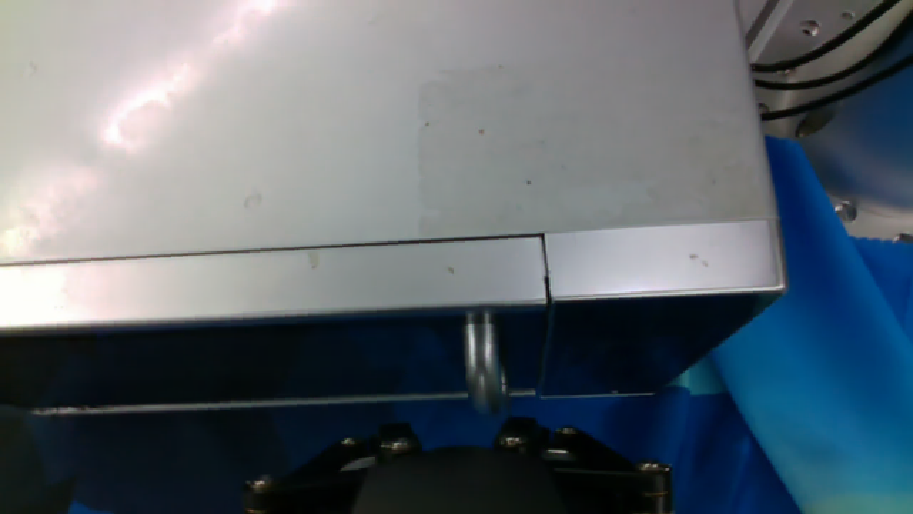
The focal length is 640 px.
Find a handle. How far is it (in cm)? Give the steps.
Location: (484, 361)
Edges: (465, 365), (499, 360)
Size in the image = √((499 - 465)² + (365 - 360)²) = 34 px
True size ≈ 1.3 cm
Depth = focal length · true size / size in the image = 640 · 1.3 / 34 = 24.5 cm
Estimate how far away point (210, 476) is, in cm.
46.8
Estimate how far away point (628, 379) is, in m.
0.368
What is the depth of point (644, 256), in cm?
21.0
